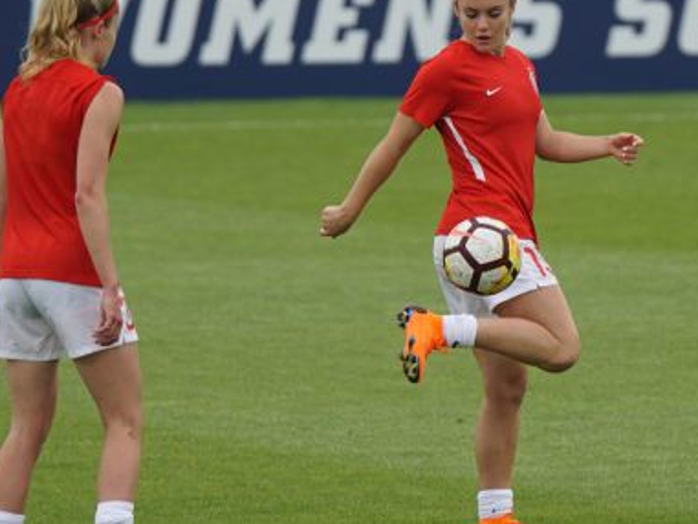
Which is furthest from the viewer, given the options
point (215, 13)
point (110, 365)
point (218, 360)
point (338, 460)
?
point (215, 13)

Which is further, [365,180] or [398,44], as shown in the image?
[398,44]

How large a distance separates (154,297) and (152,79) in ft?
79.5

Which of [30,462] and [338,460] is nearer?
[30,462]

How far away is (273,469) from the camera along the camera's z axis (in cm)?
2111

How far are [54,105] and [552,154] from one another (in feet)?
10.5

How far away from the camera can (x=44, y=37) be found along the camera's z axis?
15.7m

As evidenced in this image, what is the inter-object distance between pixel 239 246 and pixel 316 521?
17.6 metres

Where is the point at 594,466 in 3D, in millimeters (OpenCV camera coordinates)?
(1028, 855, 21243)

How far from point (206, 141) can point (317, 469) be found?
28.4 m

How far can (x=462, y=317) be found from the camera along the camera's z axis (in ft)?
56.1

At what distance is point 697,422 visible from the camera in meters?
23.3

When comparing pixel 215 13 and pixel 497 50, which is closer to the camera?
pixel 497 50

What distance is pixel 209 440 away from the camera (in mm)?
22480

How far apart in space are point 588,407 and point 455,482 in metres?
3.54

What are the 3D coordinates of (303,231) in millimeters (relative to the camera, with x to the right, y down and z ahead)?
(-344, -227, 38030)

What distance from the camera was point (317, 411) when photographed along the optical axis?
23983mm

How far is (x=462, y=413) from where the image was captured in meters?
24.1

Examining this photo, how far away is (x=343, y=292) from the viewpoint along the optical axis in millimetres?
32251

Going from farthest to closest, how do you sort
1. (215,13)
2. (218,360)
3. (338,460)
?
1. (215,13)
2. (218,360)
3. (338,460)

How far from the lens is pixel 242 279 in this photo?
33.3 meters

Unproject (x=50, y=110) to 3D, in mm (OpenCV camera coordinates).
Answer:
(-916, -464, 15548)

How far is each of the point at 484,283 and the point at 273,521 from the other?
6.71 feet
